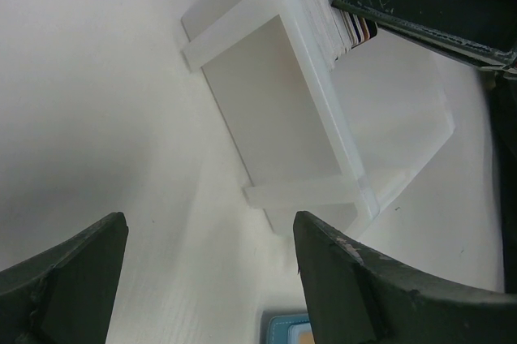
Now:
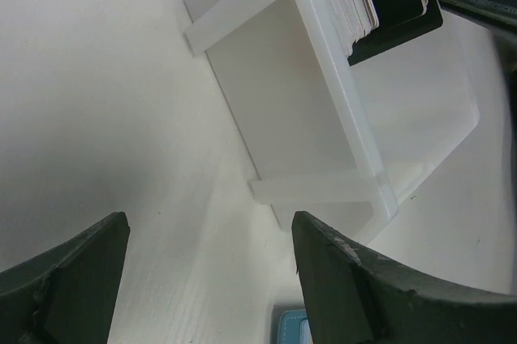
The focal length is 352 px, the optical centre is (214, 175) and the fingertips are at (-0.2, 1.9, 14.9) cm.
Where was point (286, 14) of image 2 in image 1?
[275, 34]
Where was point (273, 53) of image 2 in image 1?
[263, 70]
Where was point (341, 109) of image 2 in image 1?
[323, 119]
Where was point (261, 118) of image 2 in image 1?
[254, 128]
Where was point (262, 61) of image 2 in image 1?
[254, 76]
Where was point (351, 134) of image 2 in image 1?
[332, 142]
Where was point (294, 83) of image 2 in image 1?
[282, 96]
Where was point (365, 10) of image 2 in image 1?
[346, 31]
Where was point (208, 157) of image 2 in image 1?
[203, 165]
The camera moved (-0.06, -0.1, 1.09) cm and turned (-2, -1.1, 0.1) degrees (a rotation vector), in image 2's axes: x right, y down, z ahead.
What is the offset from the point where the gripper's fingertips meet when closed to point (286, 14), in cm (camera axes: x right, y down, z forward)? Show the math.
Same point in image 1: (275, 34)
Lens distortion: small
With the camera's turn undone = (275, 34) rotated by (2, 1.1, -0.1) degrees = (283, 19)
Disparity in y = 19 − 14 = 5 px, too small to triangulate
Depth ≈ 14.6 cm
Right of the camera = (x − centre x) × depth ÷ focal length = (286 − 214) × 14.6 ÷ 352 = 3.0 cm
Down from the camera = (y − centre y) × depth ÷ focal length = (14 − 175) × 14.6 ÷ 352 = -6.7 cm
From the fingertips = (right, down, depth) − fingertips = (3.0, -6.7, 14.6) − (-0.2, 1.9, 14.9) = (3.2, -8.6, -0.3) cm
Between the fingers? no
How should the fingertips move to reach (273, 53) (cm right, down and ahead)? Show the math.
Same point in image 1: (263, 70)
Lens distortion: small
With the camera's turn undone = (263, 70) rotated by (2, 1.1, -0.1) degrees = (270, 56)
Disparity in x = 270 − 273 = -3 px, too small to triangulate
Depth ≈ 16.1 cm
Right of the camera = (x − centre x) × depth ÷ focal length = (273 − 214) × 16.1 ÷ 352 = 2.7 cm
Down from the camera = (y − centre y) × depth ÷ focal length = (53 − 175) × 16.1 ÷ 352 = -5.6 cm
From the fingertips = (right, down, depth) − fingertips = (2.7, -5.6, 16.1) − (-0.2, 1.9, 14.9) = (2.9, -7.5, 1.2) cm
Between the fingers? no
